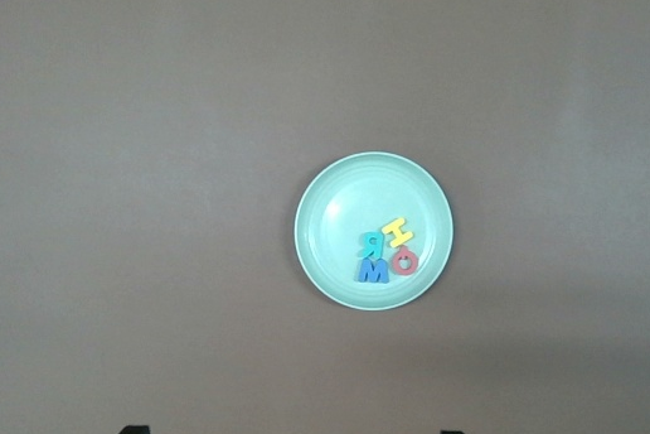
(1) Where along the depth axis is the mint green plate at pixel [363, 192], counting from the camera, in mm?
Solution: 634 mm
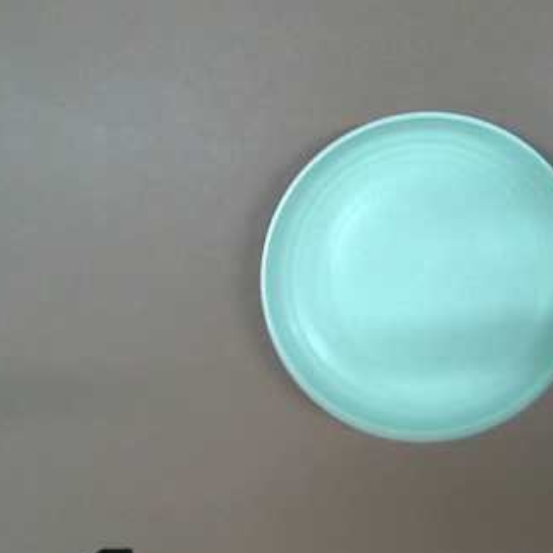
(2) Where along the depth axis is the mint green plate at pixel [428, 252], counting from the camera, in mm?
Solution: 413 mm
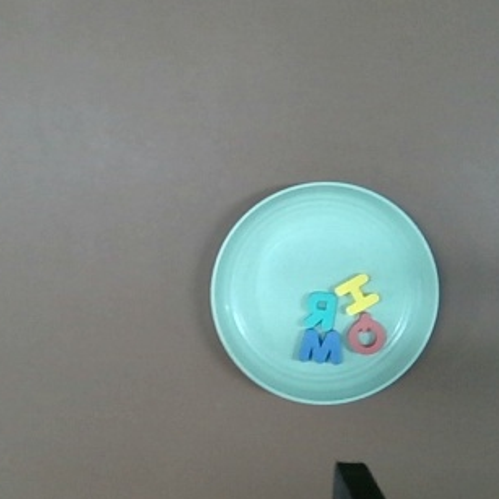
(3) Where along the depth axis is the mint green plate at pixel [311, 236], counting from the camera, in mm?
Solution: 578 mm
